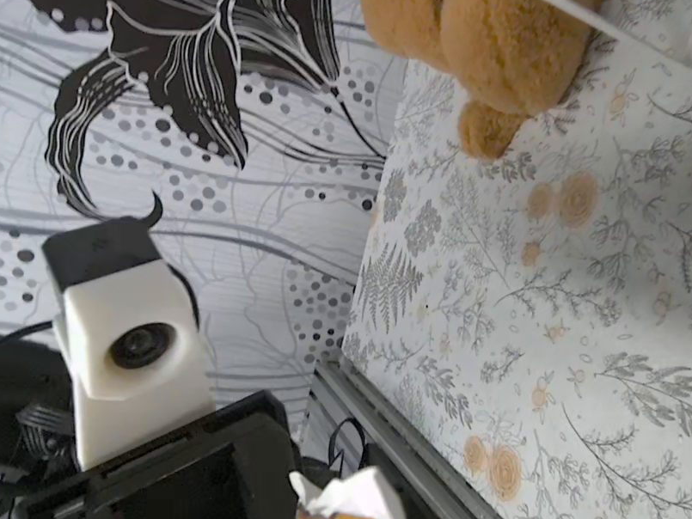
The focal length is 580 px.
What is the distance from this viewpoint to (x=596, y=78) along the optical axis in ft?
1.383

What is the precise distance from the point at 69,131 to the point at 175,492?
0.570 meters

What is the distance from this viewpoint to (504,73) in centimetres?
41.2

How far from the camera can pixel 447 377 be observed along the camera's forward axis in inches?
20.92

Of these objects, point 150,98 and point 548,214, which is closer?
point 548,214

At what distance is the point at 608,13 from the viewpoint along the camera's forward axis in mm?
422

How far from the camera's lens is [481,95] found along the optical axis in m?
0.443

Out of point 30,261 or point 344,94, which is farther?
point 344,94

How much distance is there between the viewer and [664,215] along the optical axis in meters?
0.345

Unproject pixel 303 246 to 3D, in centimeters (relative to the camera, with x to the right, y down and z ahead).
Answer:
(-5.6, -1.5, 80.4)

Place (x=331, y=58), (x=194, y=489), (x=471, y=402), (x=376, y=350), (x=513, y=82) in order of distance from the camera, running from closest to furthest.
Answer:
(x=194, y=489) → (x=513, y=82) → (x=471, y=402) → (x=376, y=350) → (x=331, y=58)

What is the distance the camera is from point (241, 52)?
2.396 ft

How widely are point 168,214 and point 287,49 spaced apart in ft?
0.793

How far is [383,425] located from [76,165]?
17.47 inches

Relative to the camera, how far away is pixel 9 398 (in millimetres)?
242

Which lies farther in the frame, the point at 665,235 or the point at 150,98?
the point at 150,98

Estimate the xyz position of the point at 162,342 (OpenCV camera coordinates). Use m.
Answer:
(-0.059, 0.026, 0.191)

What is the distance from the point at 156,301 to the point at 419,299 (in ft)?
1.462

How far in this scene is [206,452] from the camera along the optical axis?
0.214 m

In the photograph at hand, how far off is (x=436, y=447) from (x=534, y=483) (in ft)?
0.440

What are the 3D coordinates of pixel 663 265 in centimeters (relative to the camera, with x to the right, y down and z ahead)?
(19.4, 0.4, 33.9)

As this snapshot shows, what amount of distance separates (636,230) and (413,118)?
36.5 centimetres

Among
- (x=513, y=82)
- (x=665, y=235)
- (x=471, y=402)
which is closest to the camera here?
(x=665, y=235)
